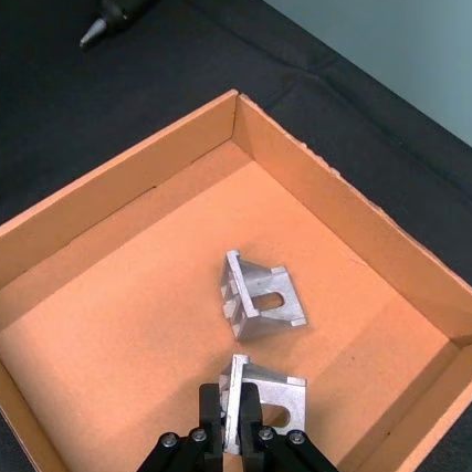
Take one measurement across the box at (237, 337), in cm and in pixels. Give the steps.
Real size: about 20.7 cm
Edges: (32, 461), (407, 235)
Size in the image = sqrt((407 - 32)^2 + (461 - 235)^2) = 438 px
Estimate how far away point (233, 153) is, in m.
0.291
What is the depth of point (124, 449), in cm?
20.6
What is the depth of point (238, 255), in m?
0.211
